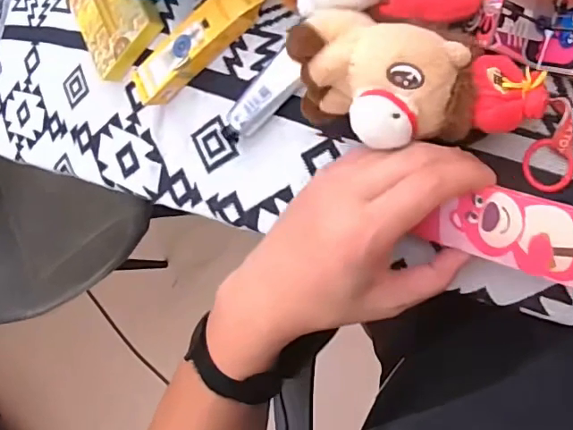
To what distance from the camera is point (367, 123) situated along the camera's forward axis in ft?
0.982

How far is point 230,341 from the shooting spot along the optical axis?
345mm

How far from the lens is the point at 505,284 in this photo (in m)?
0.333

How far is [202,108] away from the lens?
445 millimetres

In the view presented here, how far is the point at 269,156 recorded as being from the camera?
417mm

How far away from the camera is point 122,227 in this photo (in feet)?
2.976

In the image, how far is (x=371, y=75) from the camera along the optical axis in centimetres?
29.2

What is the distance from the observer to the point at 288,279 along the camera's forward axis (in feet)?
1.014

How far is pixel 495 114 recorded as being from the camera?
0.288m
